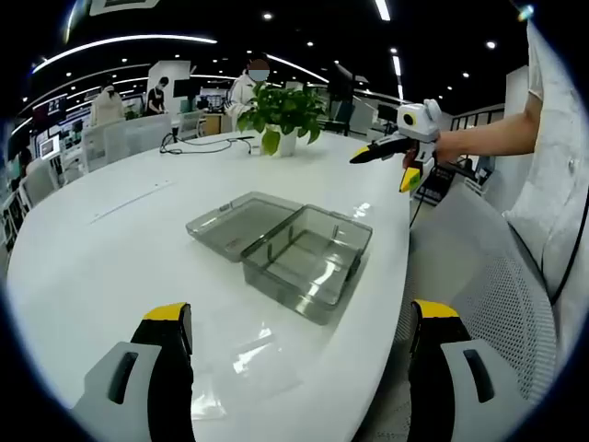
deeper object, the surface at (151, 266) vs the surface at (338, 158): The surface at (338, 158)
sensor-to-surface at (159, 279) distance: 196 mm
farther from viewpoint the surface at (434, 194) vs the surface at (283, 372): The surface at (434, 194)
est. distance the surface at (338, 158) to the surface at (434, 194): 2505 mm
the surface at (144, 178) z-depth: 453 mm
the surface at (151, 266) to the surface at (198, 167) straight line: 433 mm
